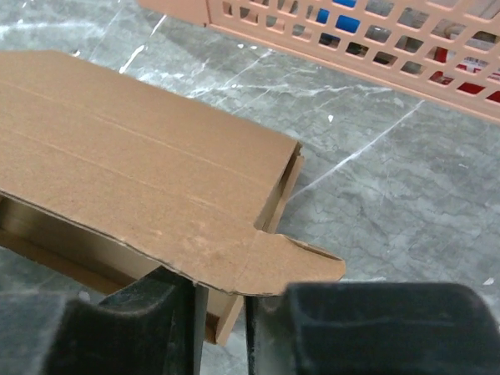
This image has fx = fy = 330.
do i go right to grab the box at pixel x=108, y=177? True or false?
False
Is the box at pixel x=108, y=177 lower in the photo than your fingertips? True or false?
False
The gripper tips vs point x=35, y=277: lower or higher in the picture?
Higher
